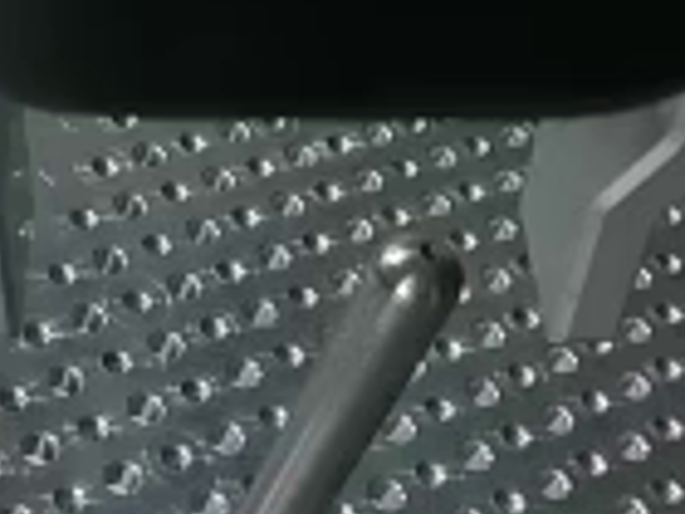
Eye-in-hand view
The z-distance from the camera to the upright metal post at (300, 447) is 20.7 cm.
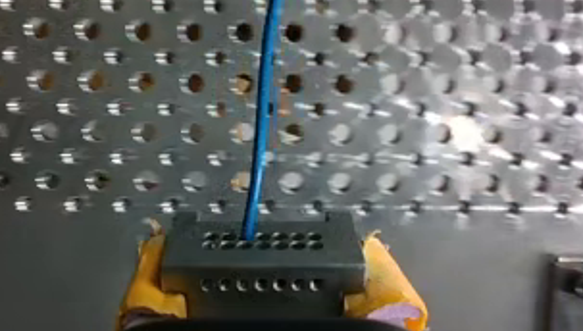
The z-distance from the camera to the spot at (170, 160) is 23.4 cm.
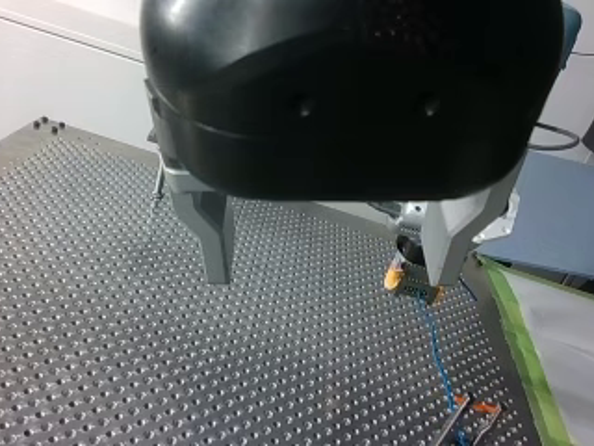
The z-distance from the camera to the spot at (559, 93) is 155.3 cm.
